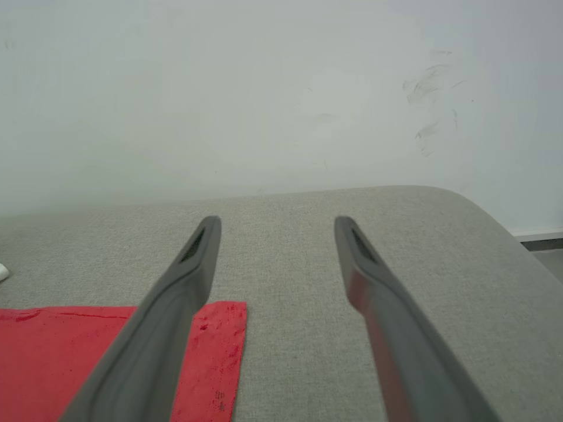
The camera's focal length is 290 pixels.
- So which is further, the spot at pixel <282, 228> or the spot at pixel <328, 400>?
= spot at pixel <282, 228>
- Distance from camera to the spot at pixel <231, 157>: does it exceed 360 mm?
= Yes.
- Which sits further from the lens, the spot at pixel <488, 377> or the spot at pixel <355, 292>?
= spot at pixel <488, 377>
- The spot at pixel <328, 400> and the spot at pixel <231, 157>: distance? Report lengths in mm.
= 485
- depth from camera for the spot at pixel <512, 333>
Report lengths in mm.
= 241
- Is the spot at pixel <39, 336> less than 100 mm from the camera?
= No.
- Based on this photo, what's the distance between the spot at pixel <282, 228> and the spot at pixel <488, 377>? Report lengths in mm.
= 240
